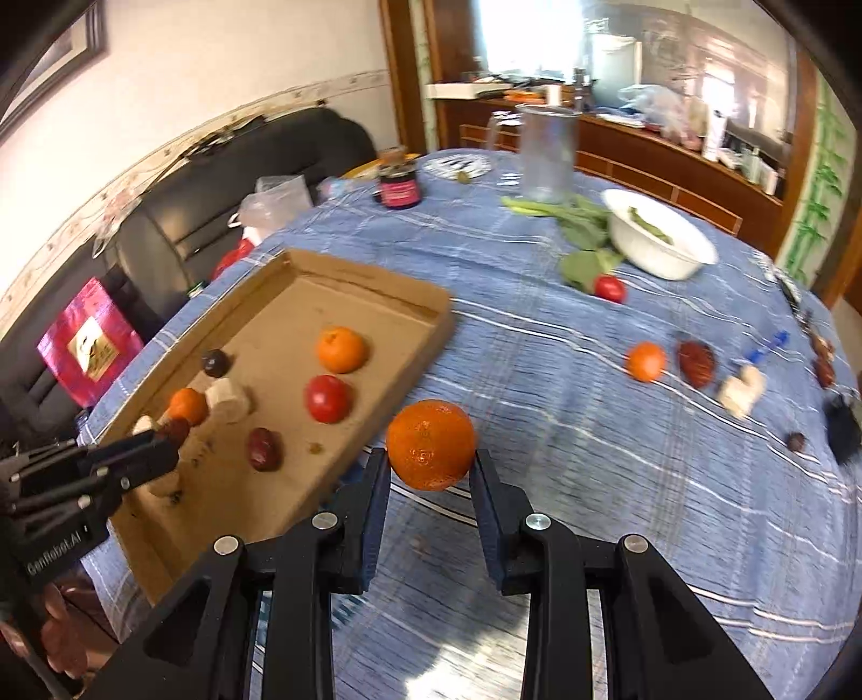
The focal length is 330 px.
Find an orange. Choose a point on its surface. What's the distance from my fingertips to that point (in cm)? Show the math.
Where the fingertips would meet: pixel (428, 462), depth ≈ 12.9 cm
Orange: pixel (431, 445), depth ≈ 10.6 cm
Ahead = object depth - fingertip depth = 10.6 - 12.9 = -2.3 cm
Right of the fingertips ≈ 0.1 cm
Down from the fingertips ≈ -1.3 cm
Total distance = √(ahead² + right² + down²) = √((-2.3)² + 0.1² + (-1.3)²) = 2.6 cm
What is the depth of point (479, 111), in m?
0.859
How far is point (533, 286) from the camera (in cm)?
28.8
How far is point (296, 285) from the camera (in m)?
0.334
